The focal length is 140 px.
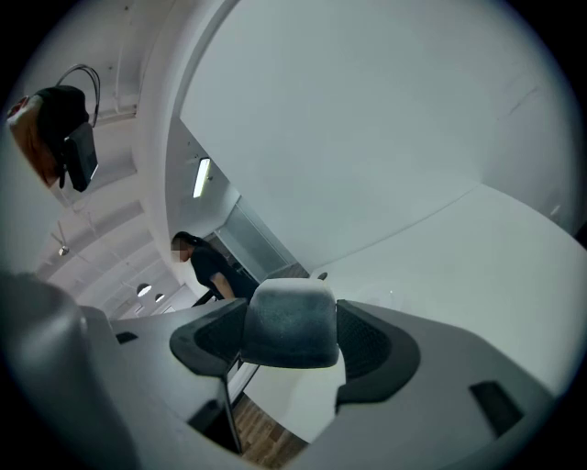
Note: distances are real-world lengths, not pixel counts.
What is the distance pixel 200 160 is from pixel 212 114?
224.3 cm

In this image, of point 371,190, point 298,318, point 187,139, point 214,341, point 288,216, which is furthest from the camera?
point 187,139

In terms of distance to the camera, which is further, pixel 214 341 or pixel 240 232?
pixel 240 232

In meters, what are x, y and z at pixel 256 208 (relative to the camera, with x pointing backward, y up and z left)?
(-0.718, 0.133, 0.198)

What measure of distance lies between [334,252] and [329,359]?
0.58m

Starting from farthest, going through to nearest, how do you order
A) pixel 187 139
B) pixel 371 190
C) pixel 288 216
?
pixel 187 139 → pixel 288 216 → pixel 371 190

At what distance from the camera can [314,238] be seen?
635 mm

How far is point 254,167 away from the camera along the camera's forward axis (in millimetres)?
594

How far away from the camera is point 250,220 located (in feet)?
13.17

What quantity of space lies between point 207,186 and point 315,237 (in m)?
3.54

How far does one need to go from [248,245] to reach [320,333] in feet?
16.11

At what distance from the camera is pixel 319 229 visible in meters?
0.60

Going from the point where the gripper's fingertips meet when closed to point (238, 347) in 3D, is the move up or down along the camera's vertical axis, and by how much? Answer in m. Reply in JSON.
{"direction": "down", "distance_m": 0.020}

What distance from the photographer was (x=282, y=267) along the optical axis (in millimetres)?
4452

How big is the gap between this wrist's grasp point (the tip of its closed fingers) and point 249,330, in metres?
0.04

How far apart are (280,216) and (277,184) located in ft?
0.51

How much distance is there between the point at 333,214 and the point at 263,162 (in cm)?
37.4

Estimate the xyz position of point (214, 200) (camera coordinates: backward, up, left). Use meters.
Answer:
(-3.682, 0.973, 2.329)

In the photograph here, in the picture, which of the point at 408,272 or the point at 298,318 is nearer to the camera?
the point at 298,318

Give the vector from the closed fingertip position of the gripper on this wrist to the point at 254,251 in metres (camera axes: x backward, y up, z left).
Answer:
(-4.598, -0.591, 1.352)

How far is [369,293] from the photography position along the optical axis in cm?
32.8

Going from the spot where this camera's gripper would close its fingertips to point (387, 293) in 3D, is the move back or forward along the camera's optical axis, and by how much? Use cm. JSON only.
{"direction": "forward", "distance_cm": 17.5}

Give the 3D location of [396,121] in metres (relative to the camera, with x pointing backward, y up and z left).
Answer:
(-0.282, 0.331, -0.305)

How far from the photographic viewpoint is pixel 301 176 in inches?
20.37

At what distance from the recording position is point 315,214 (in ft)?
1.88

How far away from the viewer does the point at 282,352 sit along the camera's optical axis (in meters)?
0.07

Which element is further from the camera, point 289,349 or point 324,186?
point 324,186
